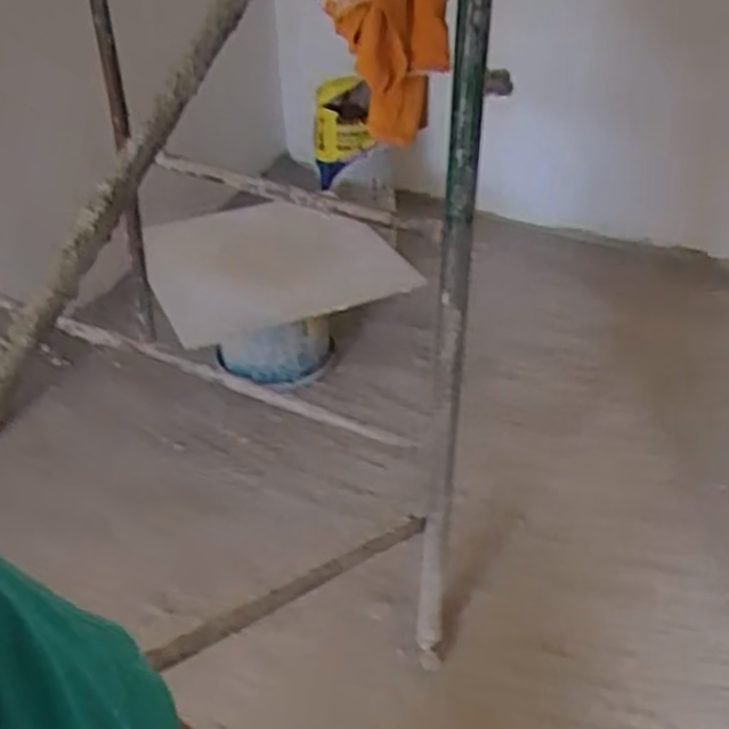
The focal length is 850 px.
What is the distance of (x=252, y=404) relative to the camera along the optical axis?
2304mm

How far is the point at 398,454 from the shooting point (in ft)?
6.602

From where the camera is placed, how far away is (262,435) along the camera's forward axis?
7.186ft

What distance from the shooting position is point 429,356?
95.62 inches

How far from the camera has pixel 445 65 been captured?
99.5 centimetres

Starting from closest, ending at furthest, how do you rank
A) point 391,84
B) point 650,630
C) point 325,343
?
point 391,84, point 650,630, point 325,343

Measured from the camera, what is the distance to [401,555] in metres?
1.821

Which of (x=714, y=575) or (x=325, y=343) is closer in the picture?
(x=714, y=575)

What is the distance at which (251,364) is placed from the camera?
235.8 centimetres

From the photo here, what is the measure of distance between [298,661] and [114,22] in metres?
1.180

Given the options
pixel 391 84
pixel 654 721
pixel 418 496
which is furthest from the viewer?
pixel 418 496

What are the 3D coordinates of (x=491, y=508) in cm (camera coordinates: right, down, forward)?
(29.3, 33.1, 197.1)

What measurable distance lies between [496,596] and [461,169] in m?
1.008

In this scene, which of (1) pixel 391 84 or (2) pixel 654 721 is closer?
(1) pixel 391 84

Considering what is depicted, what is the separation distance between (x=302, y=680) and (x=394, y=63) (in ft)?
3.765

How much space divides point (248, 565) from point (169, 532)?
0.240m

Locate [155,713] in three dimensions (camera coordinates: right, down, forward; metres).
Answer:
(-0.080, 0.134, 0.338)

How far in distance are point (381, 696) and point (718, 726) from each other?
60.6 cm

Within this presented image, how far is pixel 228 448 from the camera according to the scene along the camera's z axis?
2.205 m

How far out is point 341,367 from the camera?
8.216ft

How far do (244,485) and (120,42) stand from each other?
1100mm

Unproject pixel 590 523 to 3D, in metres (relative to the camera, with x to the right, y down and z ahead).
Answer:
(0.517, 0.362, 1.943)

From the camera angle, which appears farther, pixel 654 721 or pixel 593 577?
pixel 593 577
